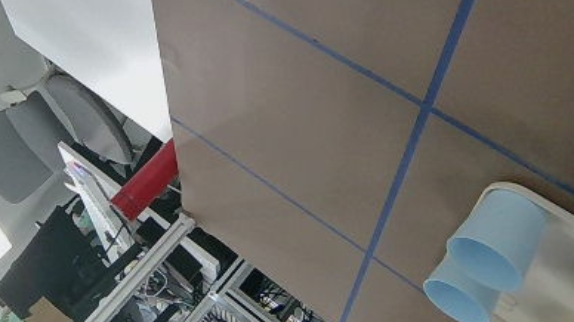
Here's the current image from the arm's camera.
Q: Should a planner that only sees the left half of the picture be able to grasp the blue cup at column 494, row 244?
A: No.
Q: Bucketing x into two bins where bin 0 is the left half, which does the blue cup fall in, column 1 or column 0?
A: Column 1.
